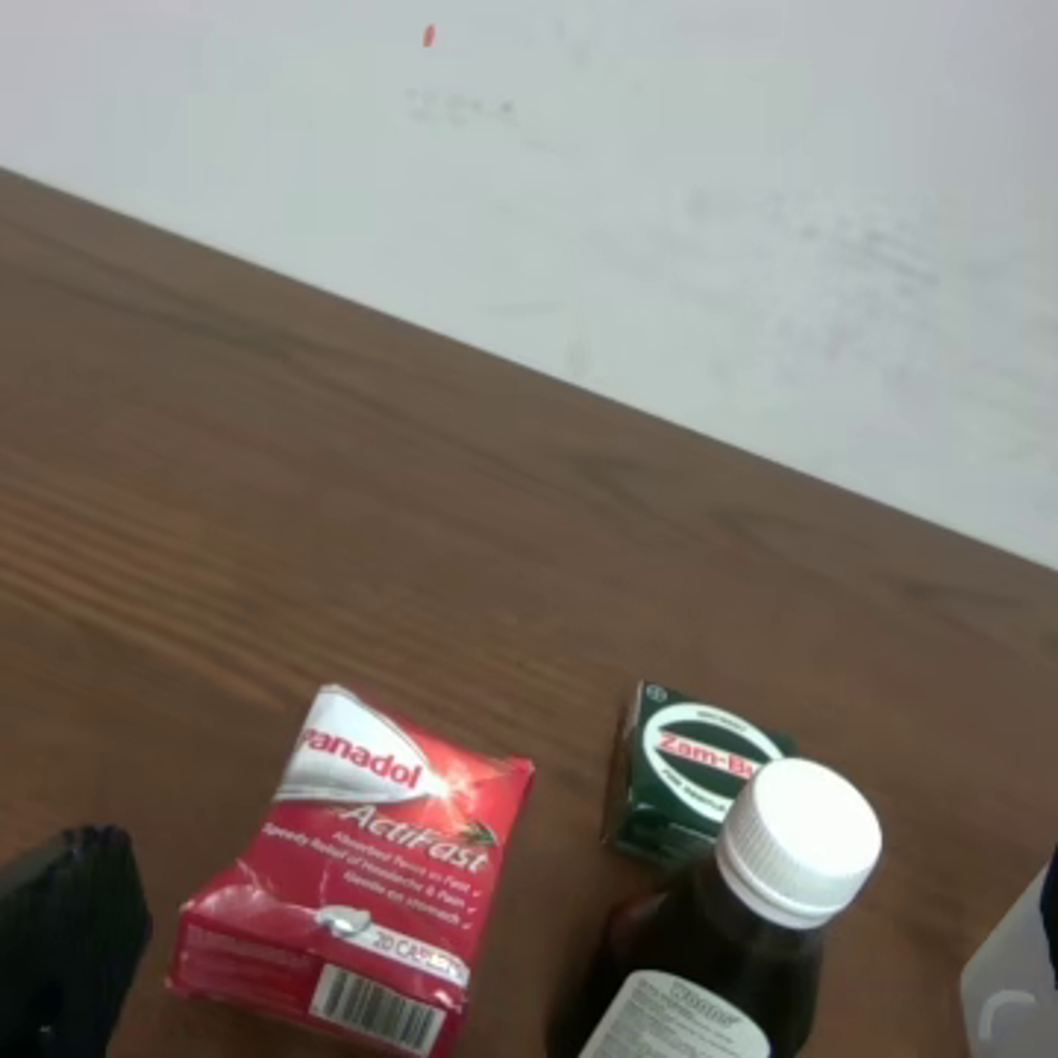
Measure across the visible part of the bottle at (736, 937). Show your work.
Physical size ≈ 3.9 cm
Endpoints: (656, 894), (816, 981)
Apparent size = sqrt((816 - 656)^2 + (981 - 894)^2) = 182 px
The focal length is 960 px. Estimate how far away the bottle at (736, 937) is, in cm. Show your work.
Distance = focal length * physical size / apparent size = 960 * 3.9 / 182 = 20.6 cm
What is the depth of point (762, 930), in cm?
19.6
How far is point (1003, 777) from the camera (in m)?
0.424
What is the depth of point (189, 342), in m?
0.515
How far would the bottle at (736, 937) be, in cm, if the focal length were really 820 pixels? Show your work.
Distance = focal length * physical size / apparent size = 820 * 3.9 / 182 = 17.6 cm
